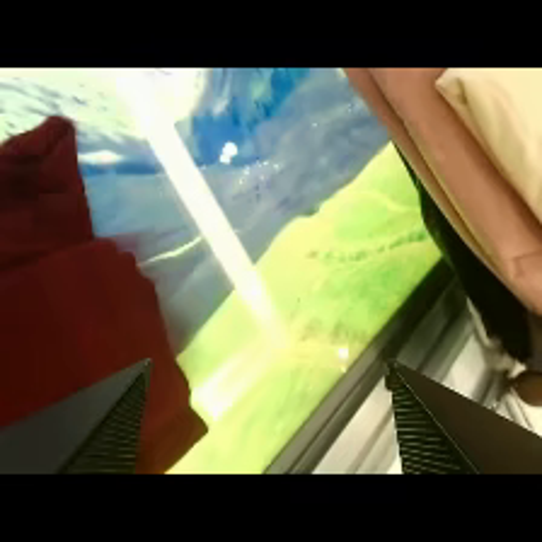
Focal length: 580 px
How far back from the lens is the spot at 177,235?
377mm
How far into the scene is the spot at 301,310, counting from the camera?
440mm
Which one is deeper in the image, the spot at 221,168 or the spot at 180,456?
the spot at 221,168
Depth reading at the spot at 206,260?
389mm
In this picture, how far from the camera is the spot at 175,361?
339mm
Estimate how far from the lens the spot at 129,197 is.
357mm
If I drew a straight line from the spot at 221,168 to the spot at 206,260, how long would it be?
73mm
